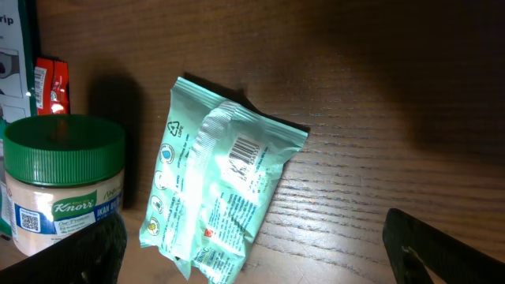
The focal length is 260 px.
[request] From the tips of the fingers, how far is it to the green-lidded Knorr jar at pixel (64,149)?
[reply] 4.8in
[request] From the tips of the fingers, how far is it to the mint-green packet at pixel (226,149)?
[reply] 2.3in
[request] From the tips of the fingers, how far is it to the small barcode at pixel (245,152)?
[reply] 2.1in
